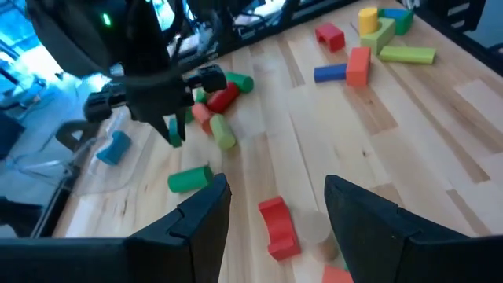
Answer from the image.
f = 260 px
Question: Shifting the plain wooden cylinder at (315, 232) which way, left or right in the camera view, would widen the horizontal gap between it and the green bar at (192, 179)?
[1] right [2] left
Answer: 1

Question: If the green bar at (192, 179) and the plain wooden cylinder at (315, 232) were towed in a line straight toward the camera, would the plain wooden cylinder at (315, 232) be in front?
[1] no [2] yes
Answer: 2

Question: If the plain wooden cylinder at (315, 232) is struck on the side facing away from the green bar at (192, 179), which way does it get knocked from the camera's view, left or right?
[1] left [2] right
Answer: 1

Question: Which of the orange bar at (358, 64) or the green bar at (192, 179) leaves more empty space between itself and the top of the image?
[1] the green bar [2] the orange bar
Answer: 1

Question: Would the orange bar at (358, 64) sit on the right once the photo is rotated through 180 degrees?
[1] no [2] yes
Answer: 1

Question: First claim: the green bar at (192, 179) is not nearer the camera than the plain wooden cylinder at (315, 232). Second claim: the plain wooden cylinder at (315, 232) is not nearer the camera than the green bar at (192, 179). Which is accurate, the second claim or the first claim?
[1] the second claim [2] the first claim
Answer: 2

